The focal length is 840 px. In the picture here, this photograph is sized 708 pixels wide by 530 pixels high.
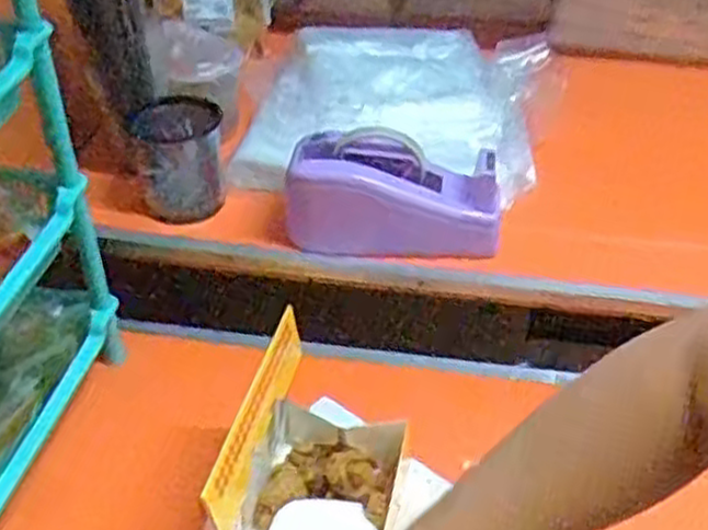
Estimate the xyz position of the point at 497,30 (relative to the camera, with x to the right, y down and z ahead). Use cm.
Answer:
(20.0, -33.0, 116.3)

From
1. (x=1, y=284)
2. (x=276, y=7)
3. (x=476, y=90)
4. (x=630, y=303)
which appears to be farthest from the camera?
(x=276, y=7)

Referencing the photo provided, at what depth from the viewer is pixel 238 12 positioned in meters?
1.044

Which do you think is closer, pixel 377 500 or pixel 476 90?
pixel 377 500

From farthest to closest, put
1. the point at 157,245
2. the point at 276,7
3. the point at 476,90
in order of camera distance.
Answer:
the point at 276,7, the point at 476,90, the point at 157,245

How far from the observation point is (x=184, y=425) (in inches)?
29.78

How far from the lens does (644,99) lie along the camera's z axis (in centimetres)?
110.2

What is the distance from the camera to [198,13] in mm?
1010

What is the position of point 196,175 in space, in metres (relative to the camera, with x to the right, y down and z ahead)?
(-0.150, -0.086, 0.813)

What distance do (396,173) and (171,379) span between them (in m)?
0.277

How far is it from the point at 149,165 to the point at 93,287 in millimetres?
129

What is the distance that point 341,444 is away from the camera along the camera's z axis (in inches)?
27.08

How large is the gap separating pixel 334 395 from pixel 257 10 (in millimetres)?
510

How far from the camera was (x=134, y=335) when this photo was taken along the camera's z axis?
0.807 m

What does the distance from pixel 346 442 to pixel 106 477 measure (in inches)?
8.45

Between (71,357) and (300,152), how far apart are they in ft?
0.887

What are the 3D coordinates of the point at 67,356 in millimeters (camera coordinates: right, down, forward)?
(-242, 77, 732)

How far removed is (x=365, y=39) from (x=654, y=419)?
0.730 meters

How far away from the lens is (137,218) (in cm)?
82.4

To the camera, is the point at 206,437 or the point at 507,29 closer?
the point at 206,437

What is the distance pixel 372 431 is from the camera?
0.687 metres

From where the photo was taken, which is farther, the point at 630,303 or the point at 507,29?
the point at 507,29

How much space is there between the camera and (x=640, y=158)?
3.871 feet
